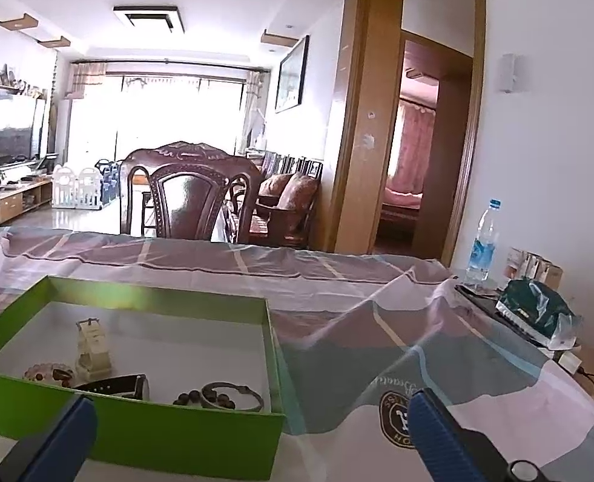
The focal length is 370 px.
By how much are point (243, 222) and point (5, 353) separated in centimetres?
91.6

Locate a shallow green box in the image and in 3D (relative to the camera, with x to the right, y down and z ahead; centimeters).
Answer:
(121, 431), at (-12.5, 13.5, 22.0)

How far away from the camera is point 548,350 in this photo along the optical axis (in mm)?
503

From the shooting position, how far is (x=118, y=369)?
0.347 meters

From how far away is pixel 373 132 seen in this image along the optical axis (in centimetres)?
235.3

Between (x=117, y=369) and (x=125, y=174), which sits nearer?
(x=117, y=369)

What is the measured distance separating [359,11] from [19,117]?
4.233 m

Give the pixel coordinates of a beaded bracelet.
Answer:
(48, 375)

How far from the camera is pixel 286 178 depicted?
10.918 ft

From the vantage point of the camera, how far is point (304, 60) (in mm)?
3768

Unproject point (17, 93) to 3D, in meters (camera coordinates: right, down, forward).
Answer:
(-3.433, -2.048, 3.507)

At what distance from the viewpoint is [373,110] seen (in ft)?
7.604

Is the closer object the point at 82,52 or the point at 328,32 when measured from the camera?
the point at 328,32

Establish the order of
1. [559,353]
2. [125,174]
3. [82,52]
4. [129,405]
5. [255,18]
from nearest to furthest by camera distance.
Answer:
1. [129,405]
2. [559,353]
3. [125,174]
4. [255,18]
5. [82,52]

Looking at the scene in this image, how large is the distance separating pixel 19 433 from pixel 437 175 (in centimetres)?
359.2

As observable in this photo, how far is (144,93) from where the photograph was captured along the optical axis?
4.819 m

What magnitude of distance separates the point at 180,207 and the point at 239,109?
14.318ft

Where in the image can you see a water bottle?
(482, 244)

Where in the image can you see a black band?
(118, 384)

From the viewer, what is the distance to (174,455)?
233mm

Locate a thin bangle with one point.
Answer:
(227, 396)

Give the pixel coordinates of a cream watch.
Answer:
[94, 351]

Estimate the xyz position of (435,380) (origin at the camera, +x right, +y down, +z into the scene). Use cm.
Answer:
(18.5, 17.5, 43.9)
